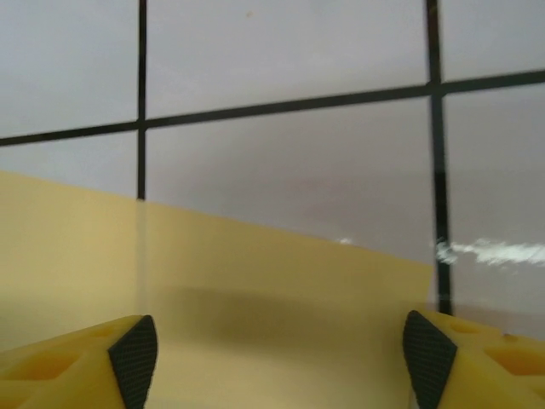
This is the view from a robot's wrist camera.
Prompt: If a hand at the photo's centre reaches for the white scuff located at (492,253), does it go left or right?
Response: right

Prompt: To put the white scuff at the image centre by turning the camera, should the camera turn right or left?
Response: right

